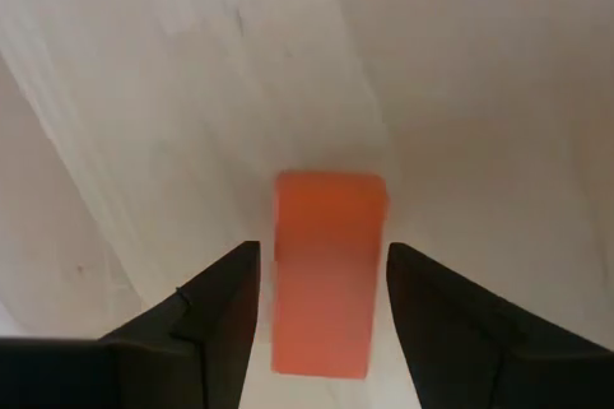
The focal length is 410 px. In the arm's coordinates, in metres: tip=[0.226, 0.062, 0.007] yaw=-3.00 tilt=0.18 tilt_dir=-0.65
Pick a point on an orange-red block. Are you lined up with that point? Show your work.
Orange-red block: pixel (328, 273)
Spot straight below the gripper: (327, 248)
Offset right in the image ≈ 0.001 m
Offset up in the image ≈ -0.008 m
Image right, in the arm's axes = (cos(yaw), sin(yaw)) = (cos(-3.00), sin(-3.00)) = (-0.990, -0.141)
Image up, in the arm's axes = (-sin(yaw), cos(yaw)) = (0.141, -0.990)
Move = offset right × image right + offset up × image up = 0.001 × (-0.990, -0.141) + (-0.008) × (0.141, -0.990) = (-0.002, 0.008) m
Target = tip + move = (0.226, 0.062) + (-0.002, 0.008) = (0.224, 0.070) m
Length of the move = √((-0.002)² + 0.008²) = 0.008 m
Lined up (within 0.02 m)? 0.008 < 0.02, so yes
